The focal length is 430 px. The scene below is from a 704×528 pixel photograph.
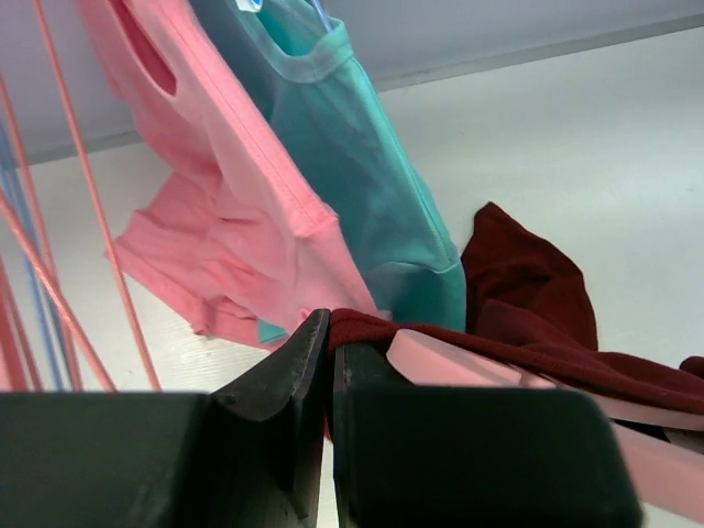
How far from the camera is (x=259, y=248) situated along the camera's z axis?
439 millimetres

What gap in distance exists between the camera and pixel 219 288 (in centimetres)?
48.5

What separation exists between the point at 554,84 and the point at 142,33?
540mm

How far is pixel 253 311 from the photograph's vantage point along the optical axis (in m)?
0.47

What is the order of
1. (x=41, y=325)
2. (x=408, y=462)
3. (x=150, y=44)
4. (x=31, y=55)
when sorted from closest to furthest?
(x=408, y=462)
(x=150, y=44)
(x=31, y=55)
(x=41, y=325)

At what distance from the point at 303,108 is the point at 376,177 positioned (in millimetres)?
64

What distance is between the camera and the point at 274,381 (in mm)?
86

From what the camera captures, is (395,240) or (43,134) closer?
(395,240)

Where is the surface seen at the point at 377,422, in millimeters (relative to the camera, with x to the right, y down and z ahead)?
(3, 14, 39)

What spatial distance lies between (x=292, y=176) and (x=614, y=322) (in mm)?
475

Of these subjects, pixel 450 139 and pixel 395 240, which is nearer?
pixel 395 240

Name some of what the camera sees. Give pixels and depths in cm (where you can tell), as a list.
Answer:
- pink garment [221, 198]: 49.4 cm
- teal garment [352, 144]: 24.1 cm
- hanger [462, 369]

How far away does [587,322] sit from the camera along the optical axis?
0.49 meters

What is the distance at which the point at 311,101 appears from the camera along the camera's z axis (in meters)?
0.24

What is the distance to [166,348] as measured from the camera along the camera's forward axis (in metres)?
0.50

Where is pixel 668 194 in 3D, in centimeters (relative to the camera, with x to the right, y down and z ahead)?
(40.9, -9.7, 54.2)

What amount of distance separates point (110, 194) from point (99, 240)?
0.07 m

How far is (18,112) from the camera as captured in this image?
1.733ft
